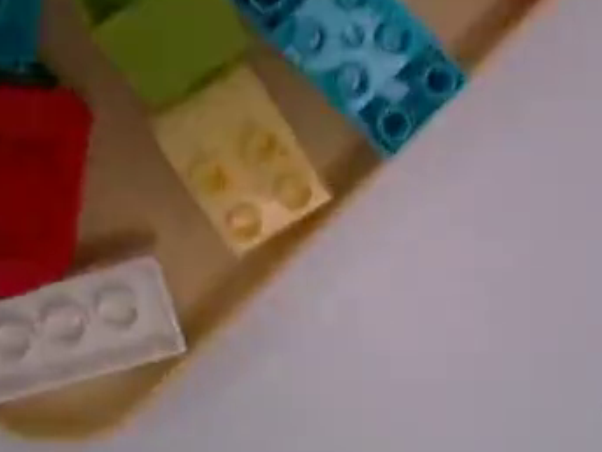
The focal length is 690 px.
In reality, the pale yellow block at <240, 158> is 3 centimetres wide.
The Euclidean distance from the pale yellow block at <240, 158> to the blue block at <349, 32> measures 4 centimetres.
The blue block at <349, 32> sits 18 centimetres from the camera.
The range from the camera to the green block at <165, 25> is 17 centimetres.
